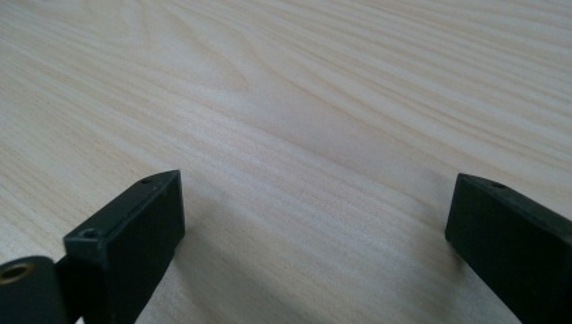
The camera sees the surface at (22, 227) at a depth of 10.1 cm.
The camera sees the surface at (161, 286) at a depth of 9.3 cm.
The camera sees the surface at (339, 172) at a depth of 11.1 cm.
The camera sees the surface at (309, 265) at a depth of 9.6 cm.
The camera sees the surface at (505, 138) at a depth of 11.8 cm.
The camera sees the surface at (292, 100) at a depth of 12.7 cm.
